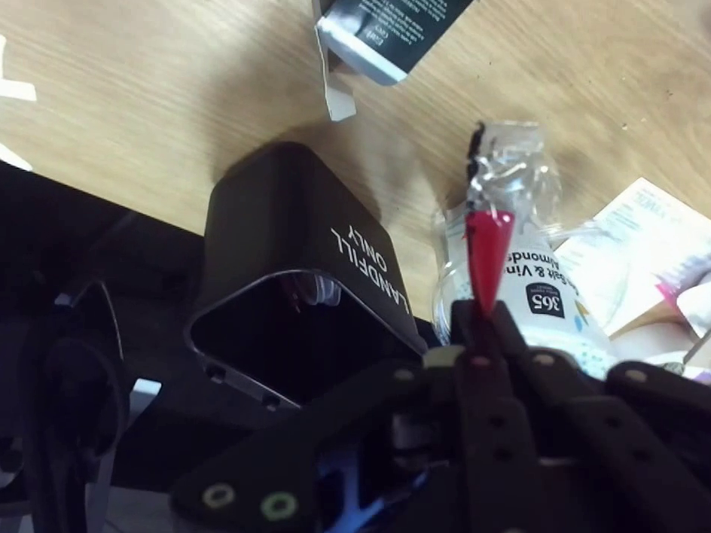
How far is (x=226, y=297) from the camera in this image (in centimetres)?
35.7

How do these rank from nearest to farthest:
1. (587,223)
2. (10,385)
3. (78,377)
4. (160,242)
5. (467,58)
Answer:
(467,58), (587,223), (10,385), (78,377), (160,242)

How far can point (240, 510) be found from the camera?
0.084 meters

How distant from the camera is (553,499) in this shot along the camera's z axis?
0.082 meters

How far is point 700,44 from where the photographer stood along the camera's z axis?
449mm

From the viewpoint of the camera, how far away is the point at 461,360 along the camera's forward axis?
12.8cm

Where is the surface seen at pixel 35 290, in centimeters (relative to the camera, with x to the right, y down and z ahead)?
(-58.0, 4.5, 103.6)

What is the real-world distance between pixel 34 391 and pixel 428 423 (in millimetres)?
1038

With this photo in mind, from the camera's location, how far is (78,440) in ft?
3.839

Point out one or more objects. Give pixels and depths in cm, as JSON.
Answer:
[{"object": "bin", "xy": [279, 197], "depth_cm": 39.8}]

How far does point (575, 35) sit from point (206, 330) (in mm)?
369

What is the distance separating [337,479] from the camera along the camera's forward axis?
101 mm

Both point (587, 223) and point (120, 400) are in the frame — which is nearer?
point (587, 223)

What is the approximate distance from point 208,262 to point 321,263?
95 mm

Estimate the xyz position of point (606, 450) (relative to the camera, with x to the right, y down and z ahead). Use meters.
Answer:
(0.041, 0.030, 0.088)

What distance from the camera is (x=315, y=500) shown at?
0.087 meters

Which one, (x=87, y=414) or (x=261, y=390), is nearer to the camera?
(x=261, y=390)

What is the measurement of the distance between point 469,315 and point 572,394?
1.90 inches
